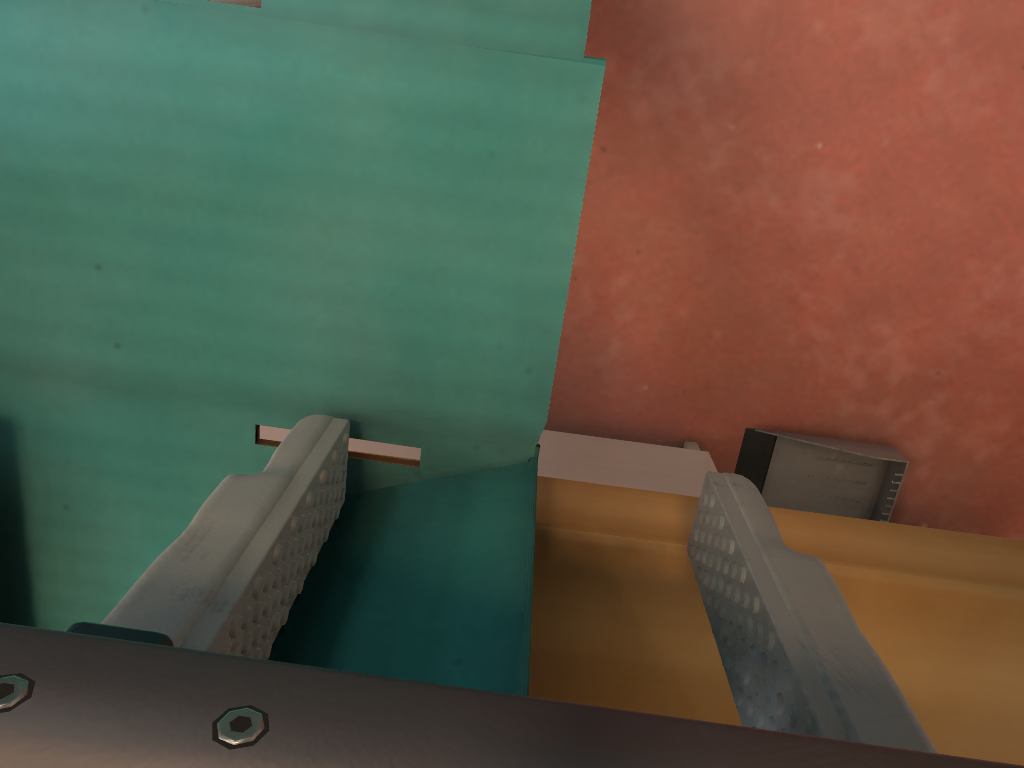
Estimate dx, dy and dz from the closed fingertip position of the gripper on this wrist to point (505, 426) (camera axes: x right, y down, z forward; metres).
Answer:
(-0.004, -0.013, 0.002)

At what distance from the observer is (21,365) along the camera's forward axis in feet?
0.540

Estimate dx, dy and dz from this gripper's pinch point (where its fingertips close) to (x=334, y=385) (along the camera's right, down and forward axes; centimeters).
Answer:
(-4.0, -2.1, 0.0)

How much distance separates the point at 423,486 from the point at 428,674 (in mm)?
61

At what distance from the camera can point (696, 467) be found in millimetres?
974

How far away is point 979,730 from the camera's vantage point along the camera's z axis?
191 mm

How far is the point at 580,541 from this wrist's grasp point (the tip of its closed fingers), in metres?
0.025

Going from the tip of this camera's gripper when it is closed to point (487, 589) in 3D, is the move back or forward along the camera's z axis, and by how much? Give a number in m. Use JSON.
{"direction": "back", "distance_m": 0.039}

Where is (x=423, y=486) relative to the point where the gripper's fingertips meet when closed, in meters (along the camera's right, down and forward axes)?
(-0.021, 0.000, 0.002)

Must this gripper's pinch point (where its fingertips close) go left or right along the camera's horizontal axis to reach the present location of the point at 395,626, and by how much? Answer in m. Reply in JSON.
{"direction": "left", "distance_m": 0.021}

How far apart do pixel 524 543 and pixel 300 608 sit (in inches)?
1.58

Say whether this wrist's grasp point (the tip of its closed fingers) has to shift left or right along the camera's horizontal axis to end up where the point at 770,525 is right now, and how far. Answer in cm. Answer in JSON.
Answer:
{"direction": "right", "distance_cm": 4.6}

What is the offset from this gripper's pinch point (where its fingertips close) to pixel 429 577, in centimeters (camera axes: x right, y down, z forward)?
(-1.6, 1.1, -3.2)

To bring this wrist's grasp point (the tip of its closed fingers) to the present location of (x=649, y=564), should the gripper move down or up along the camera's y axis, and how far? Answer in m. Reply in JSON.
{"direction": "down", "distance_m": 0.021}

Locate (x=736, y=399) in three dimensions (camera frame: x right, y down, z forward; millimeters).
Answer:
(319, 22, 1075)

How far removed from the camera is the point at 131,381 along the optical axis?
0.541ft

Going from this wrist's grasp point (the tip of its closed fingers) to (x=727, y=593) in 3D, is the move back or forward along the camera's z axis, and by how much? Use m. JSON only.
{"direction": "back", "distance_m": 0.029}

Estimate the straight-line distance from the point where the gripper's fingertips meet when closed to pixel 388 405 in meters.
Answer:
0.034

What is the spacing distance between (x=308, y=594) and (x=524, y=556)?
3.9 cm

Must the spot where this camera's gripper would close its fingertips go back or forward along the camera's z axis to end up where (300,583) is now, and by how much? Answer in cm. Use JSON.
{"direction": "back", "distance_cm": 3.1}
